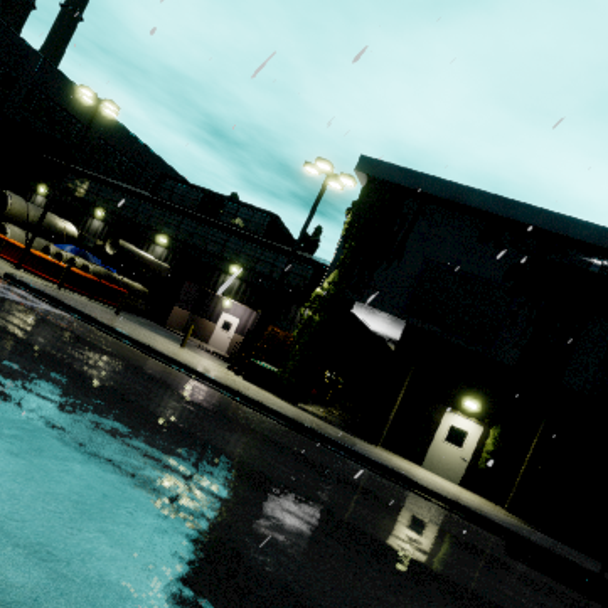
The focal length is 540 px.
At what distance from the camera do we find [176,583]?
15.3 feet

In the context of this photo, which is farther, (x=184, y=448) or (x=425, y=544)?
(x=425, y=544)

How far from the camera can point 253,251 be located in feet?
116

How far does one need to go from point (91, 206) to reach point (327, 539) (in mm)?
37756

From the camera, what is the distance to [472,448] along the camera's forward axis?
19800mm

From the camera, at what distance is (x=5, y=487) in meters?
5.09

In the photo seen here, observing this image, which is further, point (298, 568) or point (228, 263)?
point (228, 263)

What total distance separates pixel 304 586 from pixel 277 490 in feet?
11.1

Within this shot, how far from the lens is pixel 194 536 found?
583 cm

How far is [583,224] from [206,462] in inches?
653

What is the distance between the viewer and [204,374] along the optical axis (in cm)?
1866

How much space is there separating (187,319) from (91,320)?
17.2 meters

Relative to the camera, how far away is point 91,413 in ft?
29.0

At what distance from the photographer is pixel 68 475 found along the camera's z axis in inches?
235

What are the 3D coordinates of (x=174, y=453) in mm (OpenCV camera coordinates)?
(-2075, 2436, 8613)

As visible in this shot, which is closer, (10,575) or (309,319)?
(10,575)

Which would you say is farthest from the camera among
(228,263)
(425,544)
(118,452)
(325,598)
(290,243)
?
(290,243)

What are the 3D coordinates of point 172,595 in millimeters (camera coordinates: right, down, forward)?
(-1109, 2483, 4463)

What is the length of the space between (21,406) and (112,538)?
3.49m

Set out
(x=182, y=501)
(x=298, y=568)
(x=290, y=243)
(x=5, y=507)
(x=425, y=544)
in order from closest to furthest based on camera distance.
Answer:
(x=5, y=507), (x=298, y=568), (x=182, y=501), (x=425, y=544), (x=290, y=243)

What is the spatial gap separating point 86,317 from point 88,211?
22.2 m

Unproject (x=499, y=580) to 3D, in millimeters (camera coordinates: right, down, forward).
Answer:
(3683, 5202, 9714)

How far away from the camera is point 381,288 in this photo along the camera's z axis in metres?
22.4
